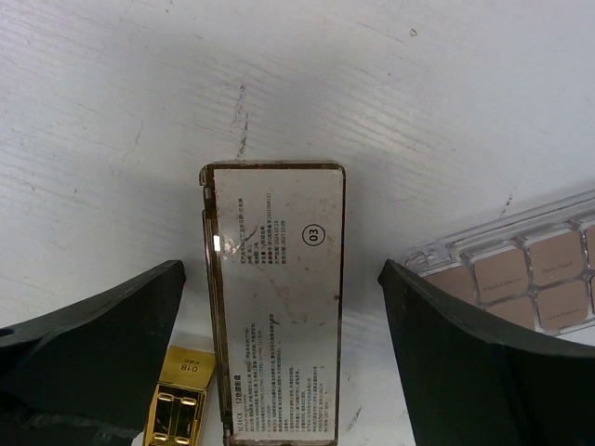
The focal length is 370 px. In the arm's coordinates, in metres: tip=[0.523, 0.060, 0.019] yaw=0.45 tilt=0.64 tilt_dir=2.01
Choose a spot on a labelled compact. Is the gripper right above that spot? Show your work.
Labelled compact: at (274, 373)
Where the gripper would land: (282, 269)
Error right in the image ≈ -0.003 m
Error up in the image ≈ -0.043 m
Image right, in the arm's axes = (cos(yaw), sin(yaw)) = (cos(0.45), sin(0.45)) = (0.900, 0.435)
Image up, in the arm's axes = (-sin(yaw), cos(yaw)) = (-0.435, 0.900)
Move = error right × image right + error up × image up = -0.003 × (0.900, 0.435) + (-0.043) × (-0.435, 0.900) = (0.016, -0.040) m
New position = tip + move = (0.523, 0.060) + (0.016, -0.040) = (0.539, 0.020) m
Distance to move = √(0.016² + (-0.040)²) = 0.043 m
Lined up (within 0.02 m)? 0.043 ≥ 0.02, so no
